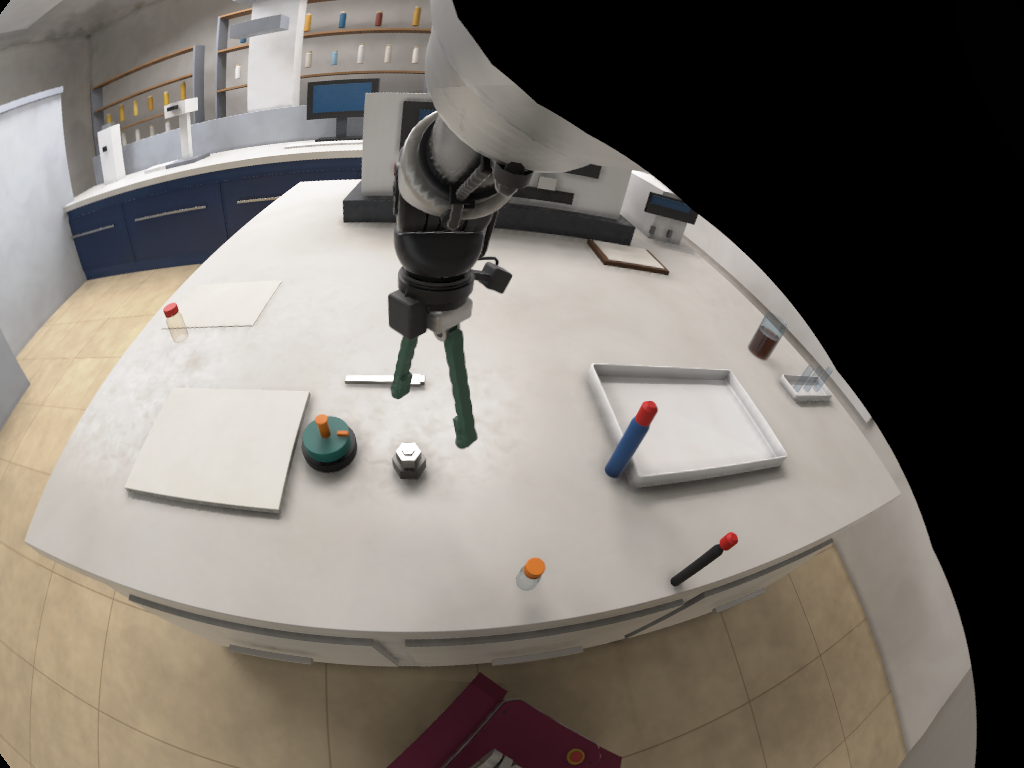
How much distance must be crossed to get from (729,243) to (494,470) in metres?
2.719

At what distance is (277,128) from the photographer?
253.9cm

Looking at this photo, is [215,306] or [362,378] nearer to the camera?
[362,378]

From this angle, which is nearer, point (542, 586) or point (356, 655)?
point (542, 586)

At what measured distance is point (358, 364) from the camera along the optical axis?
0.703 m

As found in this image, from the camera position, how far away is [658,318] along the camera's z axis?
1.045 m

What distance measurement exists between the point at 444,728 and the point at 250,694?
0.681 m

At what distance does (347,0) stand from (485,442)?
17.473 feet

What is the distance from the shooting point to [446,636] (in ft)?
1.353

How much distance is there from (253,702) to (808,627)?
2255 millimetres

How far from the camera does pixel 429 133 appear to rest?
0.587 feet

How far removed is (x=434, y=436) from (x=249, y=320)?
56.5cm

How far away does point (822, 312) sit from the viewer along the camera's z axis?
1.5cm

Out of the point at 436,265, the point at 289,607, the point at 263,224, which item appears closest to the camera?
the point at 436,265

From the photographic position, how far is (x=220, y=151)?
2.492 m

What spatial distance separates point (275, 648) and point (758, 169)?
1.049m

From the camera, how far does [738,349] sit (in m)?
1.011

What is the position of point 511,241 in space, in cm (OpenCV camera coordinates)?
(-0.2, -50.5, 128.7)

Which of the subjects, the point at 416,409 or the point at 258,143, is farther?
the point at 258,143

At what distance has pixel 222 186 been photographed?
2177 mm

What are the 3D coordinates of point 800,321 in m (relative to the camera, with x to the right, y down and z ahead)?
(1.737, -0.376, 1.814)

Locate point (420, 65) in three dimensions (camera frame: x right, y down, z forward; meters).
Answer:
(-1.097, -3.817, 3.349)

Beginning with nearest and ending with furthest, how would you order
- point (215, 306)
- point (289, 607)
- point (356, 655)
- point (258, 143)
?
point (289, 607), point (356, 655), point (215, 306), point (258, 143)
